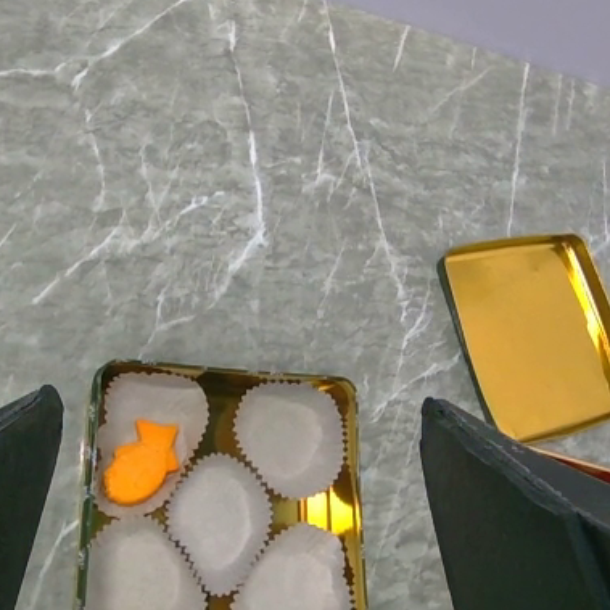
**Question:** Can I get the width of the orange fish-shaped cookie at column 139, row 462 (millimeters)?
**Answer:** 34 millimeters

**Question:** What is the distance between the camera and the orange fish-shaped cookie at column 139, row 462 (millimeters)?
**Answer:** 388 millimeters

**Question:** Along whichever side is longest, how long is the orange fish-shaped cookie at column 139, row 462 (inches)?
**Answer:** 2.3 inches

